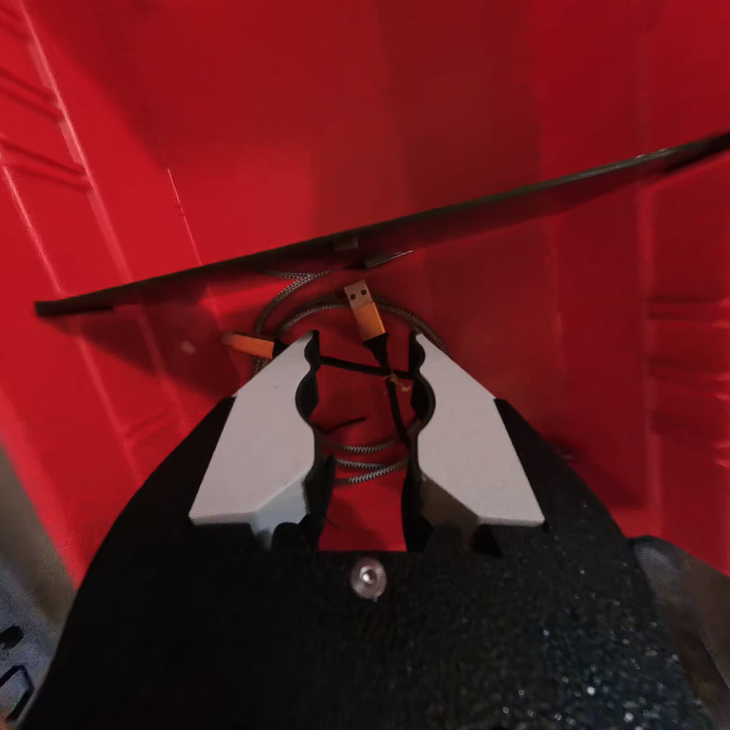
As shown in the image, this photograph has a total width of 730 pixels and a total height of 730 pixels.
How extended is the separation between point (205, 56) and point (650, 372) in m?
0.240

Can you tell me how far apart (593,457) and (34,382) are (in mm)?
230

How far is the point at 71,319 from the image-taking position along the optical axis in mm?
98

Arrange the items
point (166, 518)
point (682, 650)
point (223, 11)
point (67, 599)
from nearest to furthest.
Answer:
point (166, 518), point (223, 11), point (67, 599), point (682, 650)

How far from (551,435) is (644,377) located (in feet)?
0.219

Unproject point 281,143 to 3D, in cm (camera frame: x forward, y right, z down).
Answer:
(15.2, -4.1, -11.0)

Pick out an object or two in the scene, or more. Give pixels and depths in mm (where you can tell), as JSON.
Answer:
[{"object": "coiled braided cable", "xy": [367, 449]}, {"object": "red bin", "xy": [276, 138], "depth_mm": 152}, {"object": "dark flat panel", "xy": [395, 233]}]

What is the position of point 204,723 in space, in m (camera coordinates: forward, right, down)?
(0.037, -0.019, 0.043)

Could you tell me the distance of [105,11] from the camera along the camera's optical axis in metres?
0.133

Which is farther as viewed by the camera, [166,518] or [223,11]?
[223,11]

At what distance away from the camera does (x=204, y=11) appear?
0.460 feet

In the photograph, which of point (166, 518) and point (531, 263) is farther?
point (531, 263)

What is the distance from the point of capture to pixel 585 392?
158 millimetres

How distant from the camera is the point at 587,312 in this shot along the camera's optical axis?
14.6 centimetres

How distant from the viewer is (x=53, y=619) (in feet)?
0.783

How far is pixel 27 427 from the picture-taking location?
0.269 ft

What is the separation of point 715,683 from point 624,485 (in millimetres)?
259

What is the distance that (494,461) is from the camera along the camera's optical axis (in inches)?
2.92
